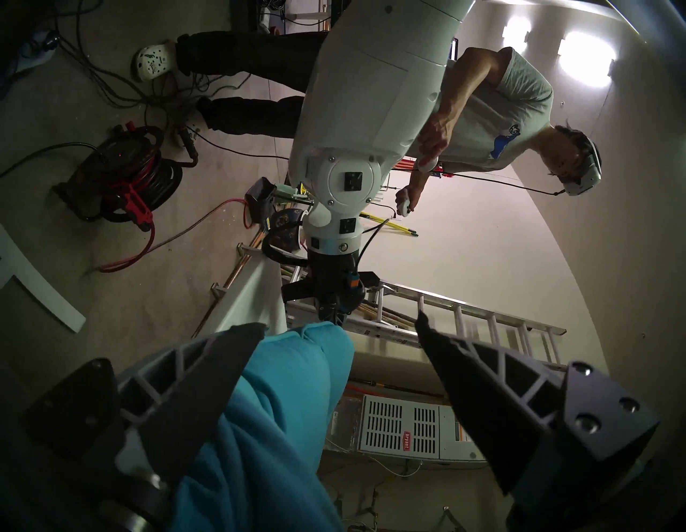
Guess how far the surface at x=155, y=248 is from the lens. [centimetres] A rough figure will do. 105cm.
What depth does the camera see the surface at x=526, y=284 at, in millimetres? 2290mm.
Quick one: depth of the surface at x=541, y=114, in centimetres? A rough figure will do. 83cm.
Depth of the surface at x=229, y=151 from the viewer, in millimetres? 1506mm.
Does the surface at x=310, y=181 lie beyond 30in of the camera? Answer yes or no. No.
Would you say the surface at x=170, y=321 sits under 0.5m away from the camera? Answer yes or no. No.
